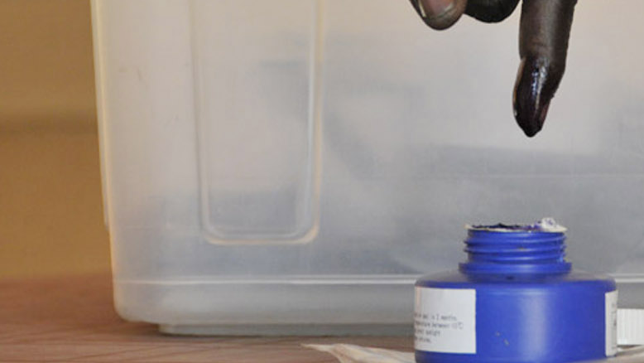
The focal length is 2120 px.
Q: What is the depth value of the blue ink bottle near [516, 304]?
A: 26.3 inches.
